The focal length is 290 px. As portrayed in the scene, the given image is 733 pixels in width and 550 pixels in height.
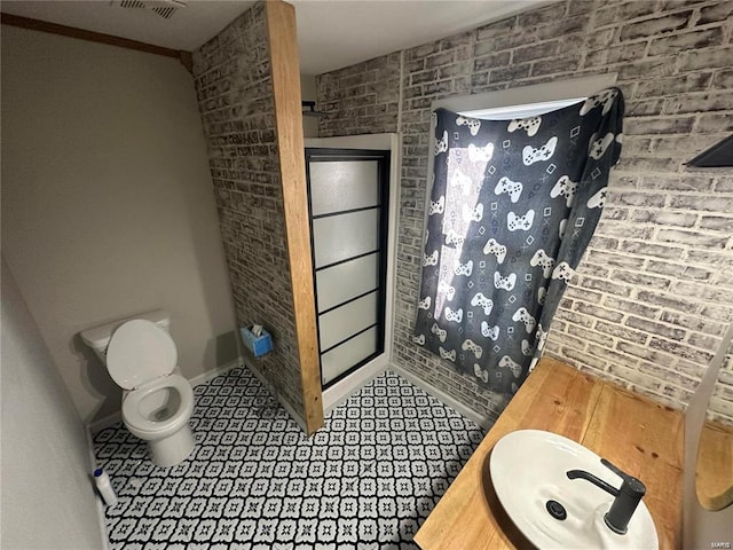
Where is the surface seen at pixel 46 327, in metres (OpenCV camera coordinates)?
(-1.95, 0.32, 1.75)

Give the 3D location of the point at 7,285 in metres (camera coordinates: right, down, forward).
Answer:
(-1.71, 0.05, 1.37)

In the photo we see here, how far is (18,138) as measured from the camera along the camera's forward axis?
149 cm

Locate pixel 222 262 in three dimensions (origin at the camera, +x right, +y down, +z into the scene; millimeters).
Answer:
(-1187, -99, 2371)

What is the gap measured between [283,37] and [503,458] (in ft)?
6.29

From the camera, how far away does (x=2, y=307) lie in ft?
3.75

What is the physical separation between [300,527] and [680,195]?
2340mm

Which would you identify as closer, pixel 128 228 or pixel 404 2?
pixel 404 2

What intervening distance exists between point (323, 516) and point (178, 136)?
2525 millimetres

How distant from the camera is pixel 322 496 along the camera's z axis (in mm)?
1686

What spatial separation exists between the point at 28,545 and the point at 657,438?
7.00ft

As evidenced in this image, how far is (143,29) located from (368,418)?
2742 millimetres

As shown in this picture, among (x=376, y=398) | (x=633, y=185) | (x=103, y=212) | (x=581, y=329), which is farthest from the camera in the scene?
(x=376, y=398)

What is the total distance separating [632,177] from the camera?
3.94 ft

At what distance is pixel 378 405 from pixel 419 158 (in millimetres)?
1890

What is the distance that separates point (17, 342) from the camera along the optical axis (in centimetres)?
120

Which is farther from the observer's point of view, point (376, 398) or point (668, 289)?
point (376, 398)

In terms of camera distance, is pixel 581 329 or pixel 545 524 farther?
pixel 581 329

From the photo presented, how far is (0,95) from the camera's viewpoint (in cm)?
141

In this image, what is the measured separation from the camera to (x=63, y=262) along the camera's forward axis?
5.66 ft

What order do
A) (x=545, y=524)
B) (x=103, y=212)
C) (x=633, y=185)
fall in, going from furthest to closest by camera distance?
(x=103, y=212)
(x=633, y=185)
(x=545, y=524)

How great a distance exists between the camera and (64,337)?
182 cm

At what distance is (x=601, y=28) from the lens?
1164 millimetres
